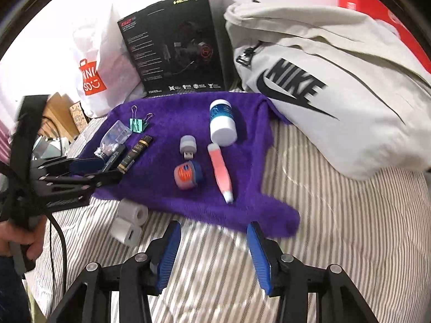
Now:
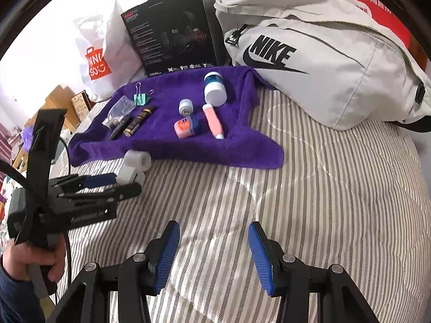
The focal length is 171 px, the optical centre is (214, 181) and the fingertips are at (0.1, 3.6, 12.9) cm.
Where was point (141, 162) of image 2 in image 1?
[137, 215]
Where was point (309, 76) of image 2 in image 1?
[340, 123]
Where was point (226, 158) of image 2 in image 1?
[234, 226]
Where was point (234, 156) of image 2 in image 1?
[244, 225]
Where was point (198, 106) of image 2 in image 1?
[203, 143]
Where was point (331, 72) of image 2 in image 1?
[366, 123]
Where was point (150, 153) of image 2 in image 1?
[147, 206]
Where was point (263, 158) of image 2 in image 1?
[277, 228]
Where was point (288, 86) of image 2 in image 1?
[311, 129]
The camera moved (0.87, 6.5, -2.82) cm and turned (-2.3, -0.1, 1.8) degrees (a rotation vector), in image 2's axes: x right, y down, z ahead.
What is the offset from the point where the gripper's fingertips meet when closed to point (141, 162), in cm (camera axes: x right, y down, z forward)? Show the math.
In image 1: (137, 215)
Lens distortion: too large to triangulate
Depth ≈ 21.8 cm
Right of the camera ≈ -10.0 cm
Down from the camera ≈ -2.7 cm
From the fingertips = (right, down, depth) − fingertips = (-10.0, -2.7, 21.8) − (0.1, 3.6, 12.9) = (-10.1, -6.3, 8.9) cm
Would the fingertips close on that exact spot? no
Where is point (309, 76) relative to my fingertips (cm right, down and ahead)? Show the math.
In image 1: (340, 123)
Lens distortion: too large to triangulate
Depth ≈ 17.1 cm
Right of the camera ≈ 12.9 cm
Down from the camera ≈ -14.3 cm
From the fingertips = (right, down, depth) − fingertips = (12.9, -14.3, 17.1) − (0.1, 3.6, 12.9) = (12.8, -17.9, 4.2) cm
Would the fingertips close on that exact spot? no
